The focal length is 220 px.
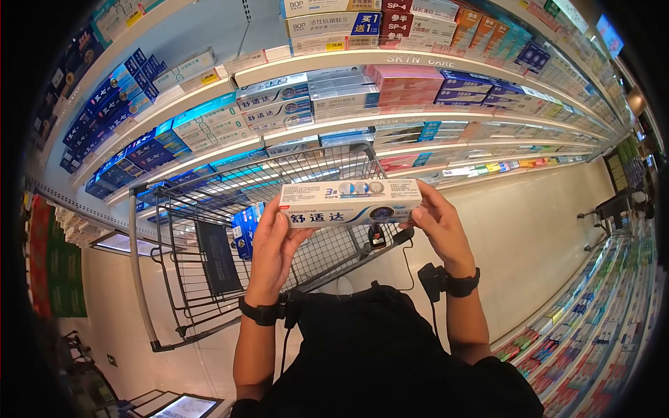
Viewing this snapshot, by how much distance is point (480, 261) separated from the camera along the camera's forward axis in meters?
1.265

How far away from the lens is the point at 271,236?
0.884ft

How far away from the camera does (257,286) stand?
0.268 m

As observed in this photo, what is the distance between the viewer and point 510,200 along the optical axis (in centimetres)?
132.1

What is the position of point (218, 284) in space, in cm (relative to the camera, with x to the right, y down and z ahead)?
(-41.6, 22.4, 59.1)

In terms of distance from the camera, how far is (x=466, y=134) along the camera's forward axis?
0.820 m

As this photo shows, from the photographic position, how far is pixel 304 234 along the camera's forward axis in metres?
0.318

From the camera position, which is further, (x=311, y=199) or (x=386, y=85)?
(x=386, y=85)

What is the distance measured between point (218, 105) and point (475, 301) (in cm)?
69.7

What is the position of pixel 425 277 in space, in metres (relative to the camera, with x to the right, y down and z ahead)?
(0.127, 0.096, 0.312)

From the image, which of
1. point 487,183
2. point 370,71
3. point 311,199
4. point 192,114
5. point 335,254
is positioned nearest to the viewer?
point 311,199

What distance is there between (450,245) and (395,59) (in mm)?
420

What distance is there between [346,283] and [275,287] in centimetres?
98.1

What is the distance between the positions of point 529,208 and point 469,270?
1766 mm

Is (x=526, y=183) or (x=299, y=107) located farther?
(x=526, y=183)

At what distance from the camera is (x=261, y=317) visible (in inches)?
10.85

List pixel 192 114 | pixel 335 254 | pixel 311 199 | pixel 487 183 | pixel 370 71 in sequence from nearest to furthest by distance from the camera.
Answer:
pixel 311 199 → pixel 192 114 → pixel 370 71 → pixel 335 254 → pixel 487 183

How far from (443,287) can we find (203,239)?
28.36 inches

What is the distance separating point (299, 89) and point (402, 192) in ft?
1.280

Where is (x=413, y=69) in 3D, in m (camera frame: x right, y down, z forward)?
(0.196, -0.416, 0.480)

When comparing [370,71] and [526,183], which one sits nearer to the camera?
[370,71]

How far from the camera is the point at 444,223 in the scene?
0.280m

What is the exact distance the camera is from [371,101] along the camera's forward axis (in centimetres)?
55.5
